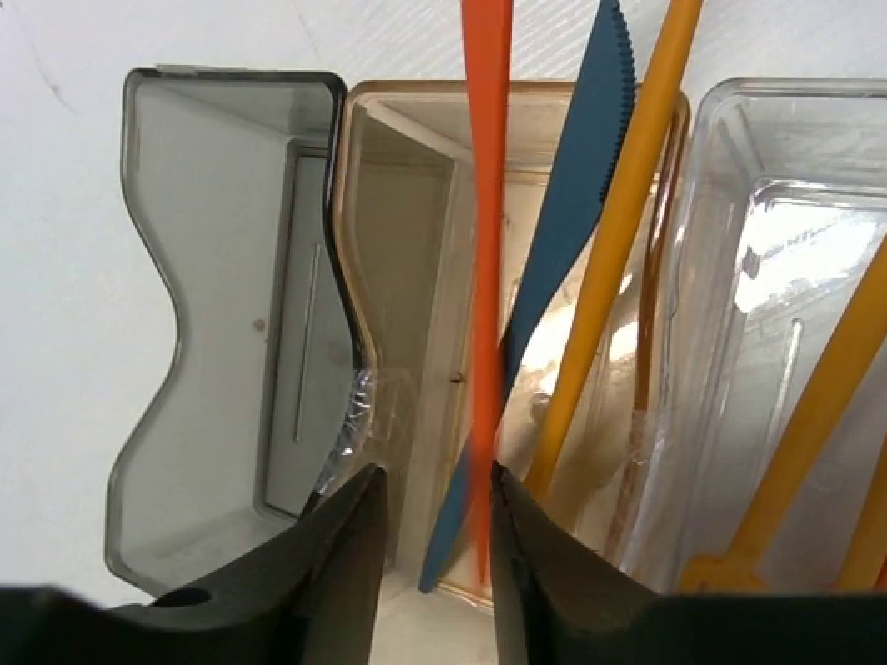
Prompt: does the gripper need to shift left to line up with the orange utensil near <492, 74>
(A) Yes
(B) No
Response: B

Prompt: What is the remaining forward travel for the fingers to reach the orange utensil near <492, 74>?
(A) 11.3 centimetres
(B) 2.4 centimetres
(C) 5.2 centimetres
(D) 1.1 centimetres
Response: C

